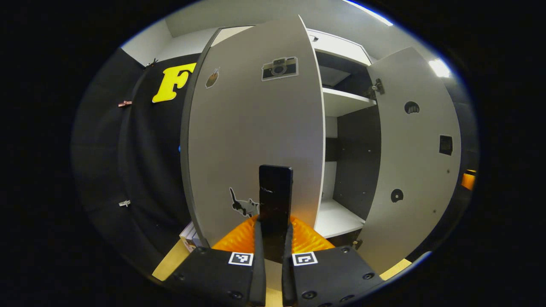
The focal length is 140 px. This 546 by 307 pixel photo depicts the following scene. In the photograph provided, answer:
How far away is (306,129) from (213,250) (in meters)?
0.165

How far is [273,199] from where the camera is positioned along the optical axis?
0.124m

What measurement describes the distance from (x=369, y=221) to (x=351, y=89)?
1.785ft

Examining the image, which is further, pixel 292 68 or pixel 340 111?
pixel 340 111

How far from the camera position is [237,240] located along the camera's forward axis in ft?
0.302

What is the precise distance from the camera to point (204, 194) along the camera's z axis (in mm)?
246

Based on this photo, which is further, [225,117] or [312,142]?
[225,117]

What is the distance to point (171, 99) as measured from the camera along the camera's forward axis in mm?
560

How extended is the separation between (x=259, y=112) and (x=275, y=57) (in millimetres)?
112

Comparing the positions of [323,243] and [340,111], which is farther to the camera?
[340,111]

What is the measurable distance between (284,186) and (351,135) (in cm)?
48.4

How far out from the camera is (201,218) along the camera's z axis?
26.2cm

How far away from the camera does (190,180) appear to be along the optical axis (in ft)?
0.843

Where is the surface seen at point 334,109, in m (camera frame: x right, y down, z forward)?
(0.233, -0.195, 0.449)

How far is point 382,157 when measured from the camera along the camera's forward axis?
11.52 inches

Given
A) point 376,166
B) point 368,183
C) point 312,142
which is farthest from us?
point 368,183

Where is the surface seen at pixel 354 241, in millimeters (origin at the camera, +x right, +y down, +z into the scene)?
(301, 360, 332)

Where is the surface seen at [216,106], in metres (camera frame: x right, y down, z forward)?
(-0.099, -0.099, 0.217)

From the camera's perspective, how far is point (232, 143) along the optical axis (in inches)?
8.17

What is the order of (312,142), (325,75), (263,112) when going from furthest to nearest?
1. (325,75)
2. (263,112)
3. (312,142)

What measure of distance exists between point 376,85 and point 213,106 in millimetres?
446

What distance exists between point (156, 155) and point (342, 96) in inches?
35.64

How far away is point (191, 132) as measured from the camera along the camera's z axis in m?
0.245
